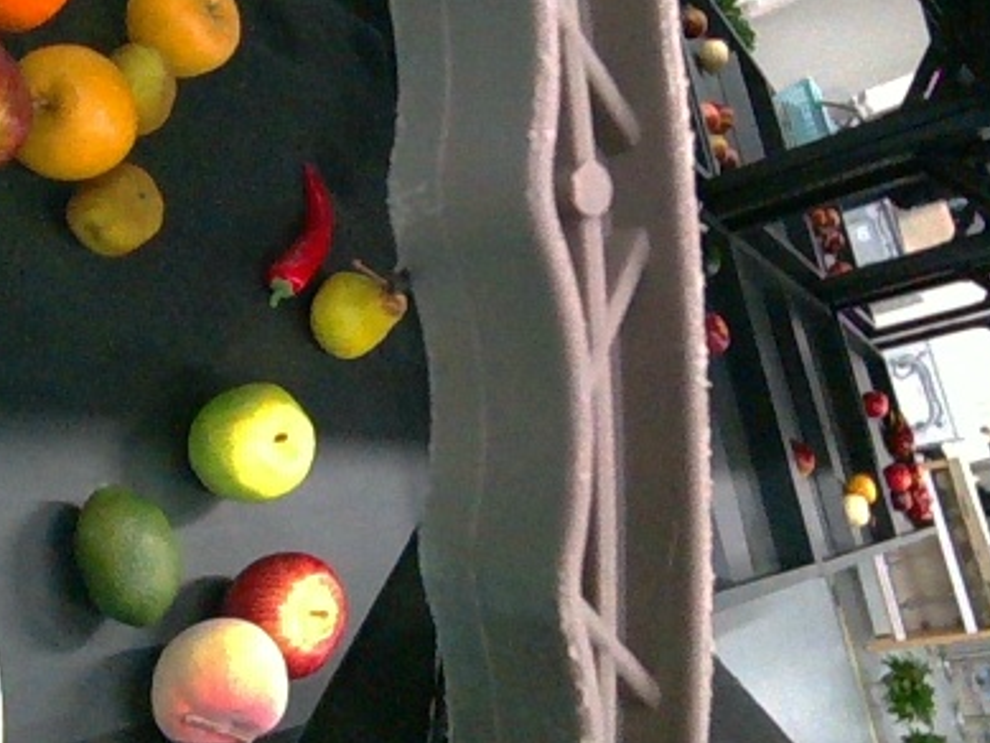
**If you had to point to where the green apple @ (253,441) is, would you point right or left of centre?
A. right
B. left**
B

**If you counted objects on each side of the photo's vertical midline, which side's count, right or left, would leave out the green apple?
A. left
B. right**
B

